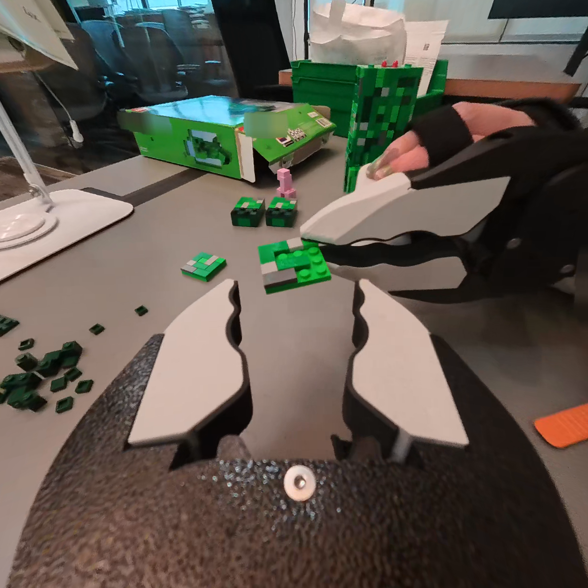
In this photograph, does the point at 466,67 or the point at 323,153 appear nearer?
the point at 323,153

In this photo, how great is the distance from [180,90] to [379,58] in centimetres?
338.4

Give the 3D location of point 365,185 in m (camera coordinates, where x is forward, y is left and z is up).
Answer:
(0.140, -0.038, 0.057)

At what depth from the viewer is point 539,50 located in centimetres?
269.2

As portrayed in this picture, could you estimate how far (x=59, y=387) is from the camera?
0.583 ft

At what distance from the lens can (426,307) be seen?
22.8cm

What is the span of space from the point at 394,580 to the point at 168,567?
3.4cm

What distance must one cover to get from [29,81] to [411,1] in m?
3.950

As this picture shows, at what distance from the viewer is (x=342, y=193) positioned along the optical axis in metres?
0.403

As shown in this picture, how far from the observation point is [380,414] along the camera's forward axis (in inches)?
2.56

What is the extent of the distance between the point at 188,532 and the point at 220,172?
0.492m

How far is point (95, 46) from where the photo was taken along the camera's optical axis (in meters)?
2.706

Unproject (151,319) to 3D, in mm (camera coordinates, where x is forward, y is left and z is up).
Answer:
(225, 121, -22)

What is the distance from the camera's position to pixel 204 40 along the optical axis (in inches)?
129.21

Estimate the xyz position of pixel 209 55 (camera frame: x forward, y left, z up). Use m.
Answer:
(3.297, 1.017, 2.904)

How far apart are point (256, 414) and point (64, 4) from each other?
6.366 m

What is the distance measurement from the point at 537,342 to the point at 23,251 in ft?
1.645

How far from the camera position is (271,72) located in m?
1.325

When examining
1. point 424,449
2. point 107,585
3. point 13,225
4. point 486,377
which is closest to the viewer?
point 107,585

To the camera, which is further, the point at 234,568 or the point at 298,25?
the point at 298,25

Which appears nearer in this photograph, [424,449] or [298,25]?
[424,449]

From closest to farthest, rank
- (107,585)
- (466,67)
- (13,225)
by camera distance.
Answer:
(107,585)
(13,225)
(466,67)

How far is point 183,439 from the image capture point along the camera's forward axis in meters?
0.060
